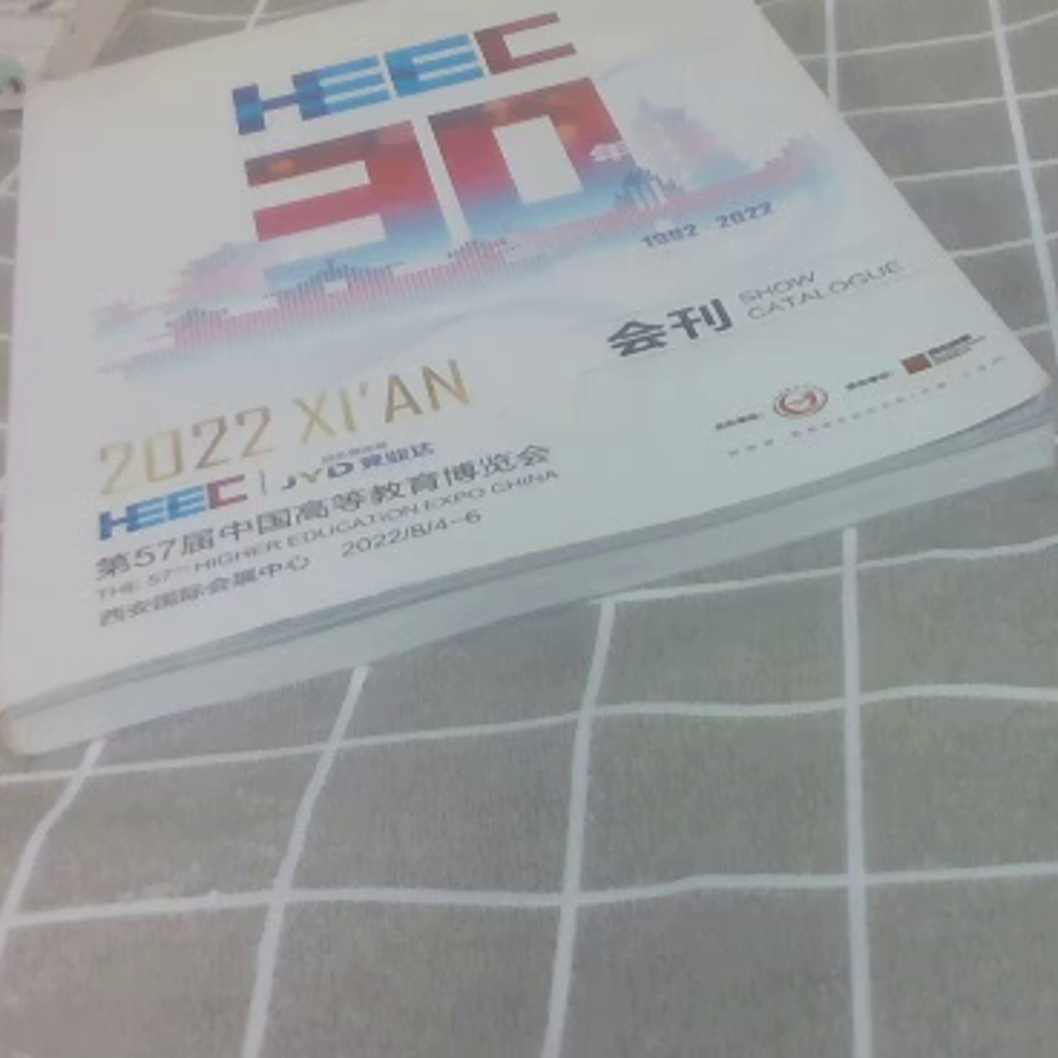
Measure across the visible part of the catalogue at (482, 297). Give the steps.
Physical size ≈ 21.0 cm
Edge pixels: (8, 428), (893, 185)
Apparent size = √((893 − 8)² + (428 − 185)²) = 918 px
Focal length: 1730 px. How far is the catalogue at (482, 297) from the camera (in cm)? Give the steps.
Distance = focal length × physical size ÷ apparent size = 1730 × 21.0 ÷ 918 = 39.6 cm
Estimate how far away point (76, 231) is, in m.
0.45
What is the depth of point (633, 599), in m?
0.34
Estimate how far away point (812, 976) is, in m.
0.27
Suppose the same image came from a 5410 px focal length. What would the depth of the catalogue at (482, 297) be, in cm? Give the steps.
Distance = focal length × physical size ÷ apparent size = 5410 × 21.0 ÷ 918 = 123.8 cm
